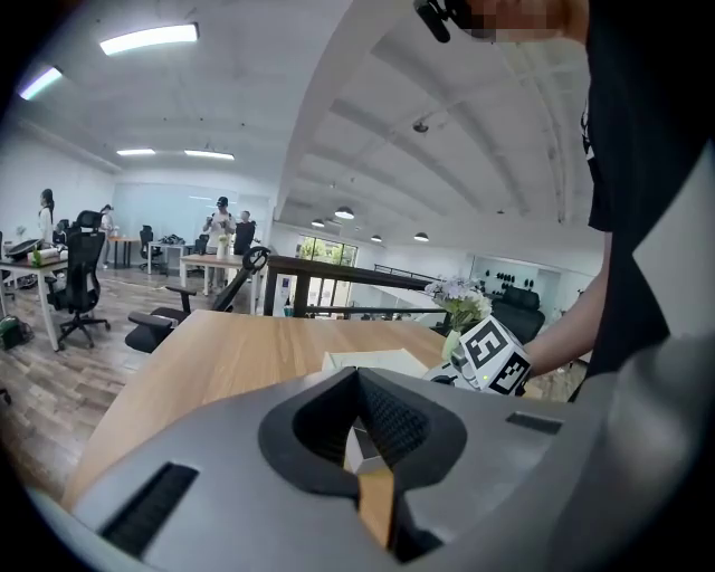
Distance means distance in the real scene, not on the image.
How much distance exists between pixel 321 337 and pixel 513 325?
1.749 m

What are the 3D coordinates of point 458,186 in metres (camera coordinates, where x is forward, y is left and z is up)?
(3.855, -2.763, 2.754)

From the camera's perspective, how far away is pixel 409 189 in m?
4.557

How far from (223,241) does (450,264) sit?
291.36 inches

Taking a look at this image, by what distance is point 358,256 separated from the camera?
689.5 centimetres

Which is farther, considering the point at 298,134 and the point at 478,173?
the point at 478,173

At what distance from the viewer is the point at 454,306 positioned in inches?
23.04

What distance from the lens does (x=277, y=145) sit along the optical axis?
3122 millimetres

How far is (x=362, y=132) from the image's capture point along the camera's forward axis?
2755 millimetres

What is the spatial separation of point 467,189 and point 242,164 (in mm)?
6214

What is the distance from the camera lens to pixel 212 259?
163.2cm

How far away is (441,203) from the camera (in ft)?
16.180

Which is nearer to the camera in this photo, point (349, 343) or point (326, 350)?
point (326, 350)

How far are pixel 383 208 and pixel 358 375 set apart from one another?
630.4cm

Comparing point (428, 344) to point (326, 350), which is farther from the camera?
point (428, 344)

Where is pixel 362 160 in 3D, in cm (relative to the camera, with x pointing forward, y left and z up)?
(358.3, -10.7, 308.2)

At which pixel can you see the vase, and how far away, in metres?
[450, 343], 0.611 metres

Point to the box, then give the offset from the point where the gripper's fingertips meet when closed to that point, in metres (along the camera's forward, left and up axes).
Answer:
(374, 360), offset (0.303, -0.035, -0.139)

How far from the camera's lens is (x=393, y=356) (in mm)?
444
